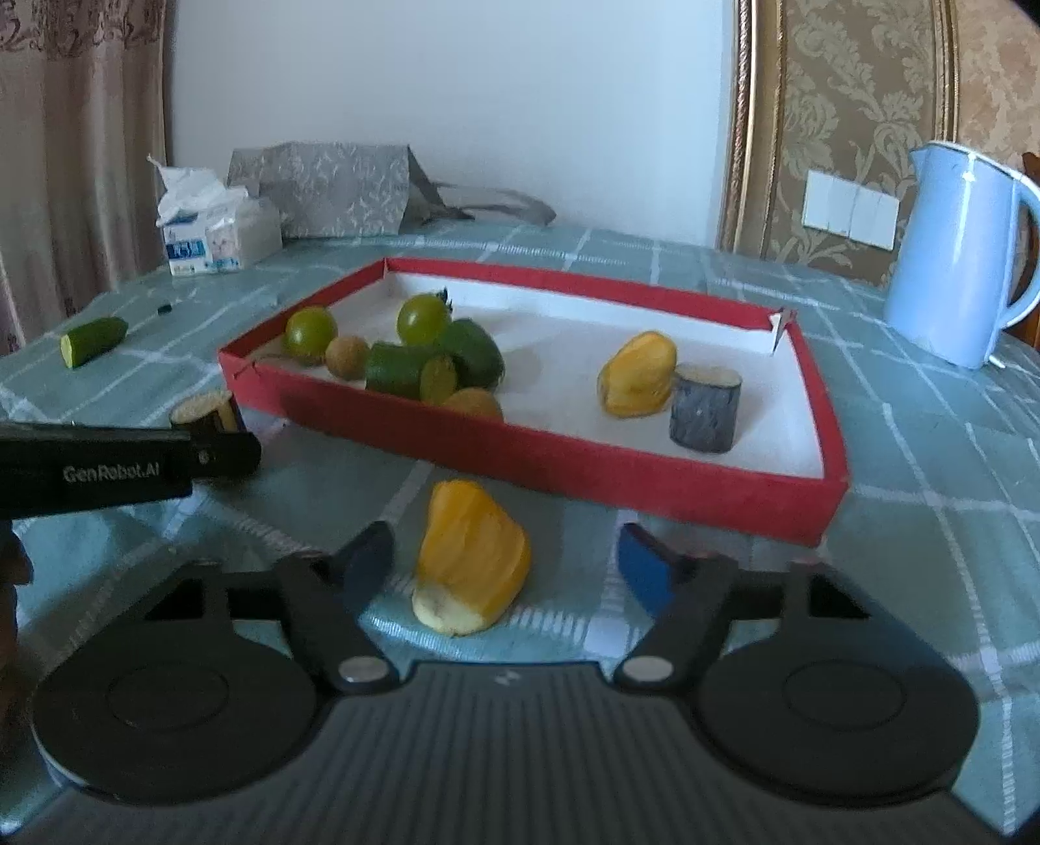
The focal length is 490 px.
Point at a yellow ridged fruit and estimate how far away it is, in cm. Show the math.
Pixel: (634, 385)
Endpoints: (628, 416), (644, 332)
Size in pixels = √((644 - 628)² + (416 - 332)²) = 86 px
Physical size ≈ 4.3 cm
Distance = focal length × physical size / size in pixels = 490 × 4.3 / 86 = 24.5 cm
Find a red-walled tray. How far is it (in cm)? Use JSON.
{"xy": [781, 482], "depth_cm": 15.3}
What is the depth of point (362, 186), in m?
0.549
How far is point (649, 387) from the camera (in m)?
0.231
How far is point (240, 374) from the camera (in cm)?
23.3
